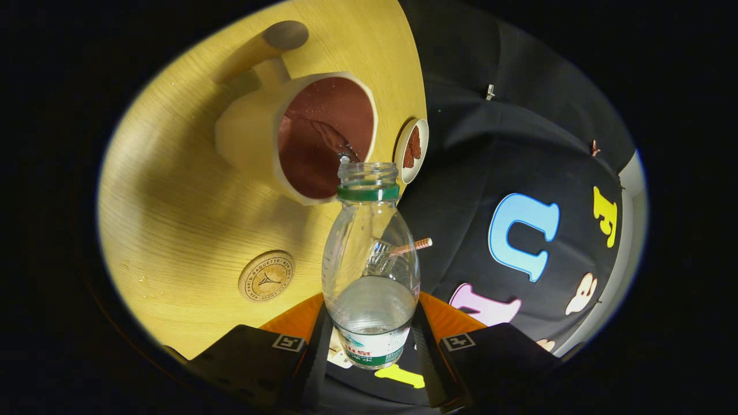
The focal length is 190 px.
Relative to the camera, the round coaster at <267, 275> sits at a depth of 23.4 centimetres.
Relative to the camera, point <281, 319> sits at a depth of 8.8 centimetres.
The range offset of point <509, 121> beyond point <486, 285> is 11.3 centimetres.
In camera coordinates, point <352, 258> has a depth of 9.1 centimetres.
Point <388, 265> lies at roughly 9.2 centimetres from the camera.
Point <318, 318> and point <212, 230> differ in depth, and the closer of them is point <318, 318>.
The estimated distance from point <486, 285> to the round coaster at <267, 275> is 62.6 centimetres.
